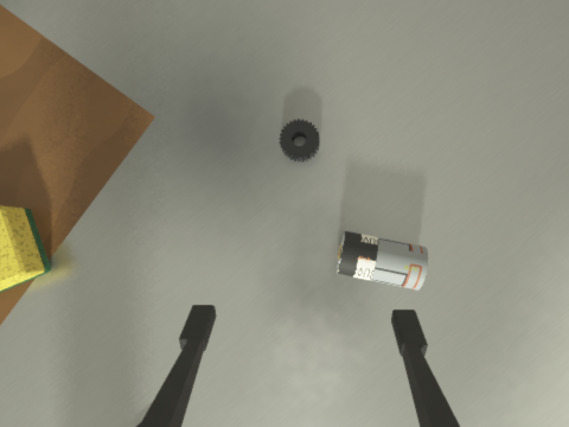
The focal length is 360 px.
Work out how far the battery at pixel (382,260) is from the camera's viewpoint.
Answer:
25.5 cm
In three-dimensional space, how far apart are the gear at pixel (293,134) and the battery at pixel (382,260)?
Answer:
11.9 cm
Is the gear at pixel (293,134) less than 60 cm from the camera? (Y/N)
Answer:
Y
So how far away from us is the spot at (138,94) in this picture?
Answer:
31.8 cm
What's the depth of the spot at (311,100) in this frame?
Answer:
30.2 cm
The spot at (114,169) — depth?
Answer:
31.5 cm
